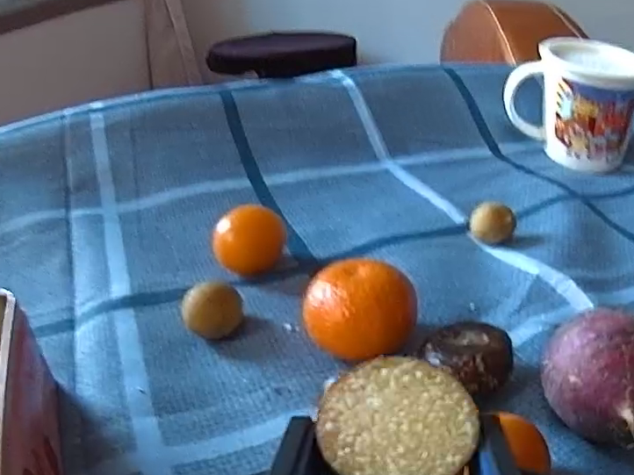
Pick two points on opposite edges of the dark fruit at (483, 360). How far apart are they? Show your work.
Real span ≈ 3.4 cm
Opposite edges: (441, 327), (509, 380)
Apparent span = sqrt((509 - 441)^2 + (380 - 327)^2) = 86 px
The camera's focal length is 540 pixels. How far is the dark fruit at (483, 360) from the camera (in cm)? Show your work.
Depth = focal length * real span / apparent span = 540 * 3.4 / 86 = 21.3 cm
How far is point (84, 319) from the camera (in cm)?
23.7
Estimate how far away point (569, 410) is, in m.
0.18
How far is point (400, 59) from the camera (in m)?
2.32
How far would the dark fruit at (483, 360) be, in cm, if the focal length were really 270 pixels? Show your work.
Depth = focal length * real span / apparent span = 270 * 3.4 / 86 = 10.7 cm
